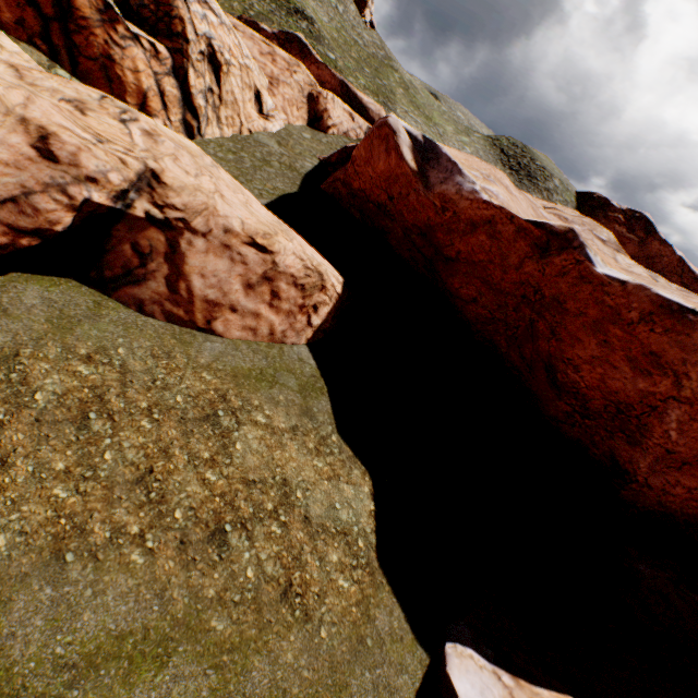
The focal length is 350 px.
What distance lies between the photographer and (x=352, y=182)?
20281 mm

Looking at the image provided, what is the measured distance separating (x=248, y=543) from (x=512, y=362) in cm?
1429

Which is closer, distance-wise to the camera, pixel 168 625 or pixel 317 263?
pixel 168 625

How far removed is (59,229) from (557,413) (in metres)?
19.3

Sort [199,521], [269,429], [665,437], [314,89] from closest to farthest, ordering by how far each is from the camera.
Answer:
[199,521] → [269,429] → [665,437] → [314,89]

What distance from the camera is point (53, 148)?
907cm

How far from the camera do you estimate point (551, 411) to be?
1599 cm

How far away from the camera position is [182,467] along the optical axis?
8766mm

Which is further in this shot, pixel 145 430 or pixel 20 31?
pixel 20 31

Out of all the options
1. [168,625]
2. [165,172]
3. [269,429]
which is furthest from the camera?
[165,172]

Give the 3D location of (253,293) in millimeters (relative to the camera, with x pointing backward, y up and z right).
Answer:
(-12250, 1933, -3350)

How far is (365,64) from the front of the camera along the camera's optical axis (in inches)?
1827

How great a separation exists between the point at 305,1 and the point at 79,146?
53531mm

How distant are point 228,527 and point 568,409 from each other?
14.2 meters

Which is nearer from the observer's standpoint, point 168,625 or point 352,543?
point 168,625

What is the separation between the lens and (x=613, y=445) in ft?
46.5

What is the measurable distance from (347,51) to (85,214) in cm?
5032

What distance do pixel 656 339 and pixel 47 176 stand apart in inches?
734

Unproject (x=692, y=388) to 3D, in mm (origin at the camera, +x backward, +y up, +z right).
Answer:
(-11484, -1310, 11287)

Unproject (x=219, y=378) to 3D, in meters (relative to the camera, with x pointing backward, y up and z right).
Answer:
(-10.76, -0.92, -3.98)

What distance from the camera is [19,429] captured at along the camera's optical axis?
7664mm

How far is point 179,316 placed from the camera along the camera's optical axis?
11.3 meters

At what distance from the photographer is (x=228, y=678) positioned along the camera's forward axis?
6812 mm
